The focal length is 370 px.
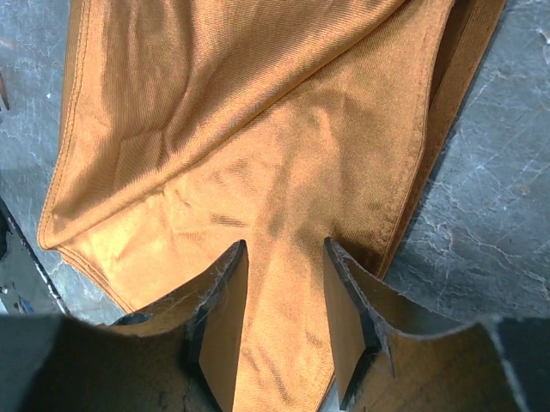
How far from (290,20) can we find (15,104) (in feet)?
1.061

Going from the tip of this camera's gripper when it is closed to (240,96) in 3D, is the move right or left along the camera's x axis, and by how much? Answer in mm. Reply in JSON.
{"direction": "left", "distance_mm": 19}

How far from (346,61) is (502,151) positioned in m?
0.062

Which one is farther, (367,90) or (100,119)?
(100,119)

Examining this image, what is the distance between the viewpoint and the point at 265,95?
153 mm

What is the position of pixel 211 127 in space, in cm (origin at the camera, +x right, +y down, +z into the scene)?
(-2.9, -3.7, 17.4)

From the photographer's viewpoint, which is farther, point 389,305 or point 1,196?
point 1,196

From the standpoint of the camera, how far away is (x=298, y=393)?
0.572ft

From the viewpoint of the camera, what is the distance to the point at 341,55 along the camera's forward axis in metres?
0.136

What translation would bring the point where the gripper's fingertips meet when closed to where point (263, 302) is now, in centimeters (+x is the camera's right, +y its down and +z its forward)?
(-1.0, 2.9, 2.9)

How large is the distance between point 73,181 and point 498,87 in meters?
0.248

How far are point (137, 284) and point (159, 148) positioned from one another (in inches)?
3.87

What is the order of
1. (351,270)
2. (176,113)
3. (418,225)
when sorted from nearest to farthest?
(351,270), (418,225), (176,113)

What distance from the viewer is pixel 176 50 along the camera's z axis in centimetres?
18.8

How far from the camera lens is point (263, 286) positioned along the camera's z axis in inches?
6.96

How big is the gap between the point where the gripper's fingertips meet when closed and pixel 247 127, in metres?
0.058

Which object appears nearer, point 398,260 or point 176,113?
point 398,260

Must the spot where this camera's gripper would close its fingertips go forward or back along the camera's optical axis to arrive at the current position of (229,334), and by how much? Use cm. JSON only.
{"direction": "back", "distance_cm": 5.1}

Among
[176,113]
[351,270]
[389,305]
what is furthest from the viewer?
[176,113]

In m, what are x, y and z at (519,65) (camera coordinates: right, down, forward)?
(0.071, -0.041, 0.105)

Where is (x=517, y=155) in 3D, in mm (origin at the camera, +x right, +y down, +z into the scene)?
(73, -15, 108)

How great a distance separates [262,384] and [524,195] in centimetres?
14.8

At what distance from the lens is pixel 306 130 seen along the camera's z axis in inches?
5.90

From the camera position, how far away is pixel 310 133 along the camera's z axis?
0.149 meters

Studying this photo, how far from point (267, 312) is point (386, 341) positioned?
0.424 feet

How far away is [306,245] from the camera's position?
0.159 metres

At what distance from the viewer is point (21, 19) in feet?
1.036
